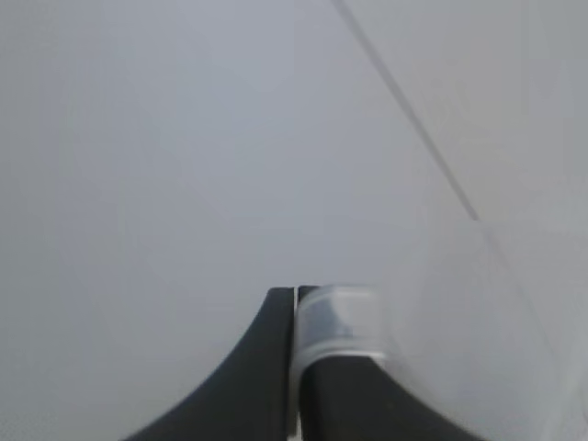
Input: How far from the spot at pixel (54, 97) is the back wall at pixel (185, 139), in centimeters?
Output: 6
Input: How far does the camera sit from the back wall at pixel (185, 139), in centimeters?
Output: 25
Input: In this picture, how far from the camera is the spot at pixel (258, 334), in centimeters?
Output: 9
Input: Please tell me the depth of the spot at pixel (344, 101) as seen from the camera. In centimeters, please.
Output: 27
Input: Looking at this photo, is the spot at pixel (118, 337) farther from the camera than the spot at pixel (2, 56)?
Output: Yes.
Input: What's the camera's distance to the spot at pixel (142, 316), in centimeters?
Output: 25
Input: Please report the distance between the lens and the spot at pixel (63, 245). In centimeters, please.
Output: 24
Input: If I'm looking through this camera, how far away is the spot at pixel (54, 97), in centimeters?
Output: 23
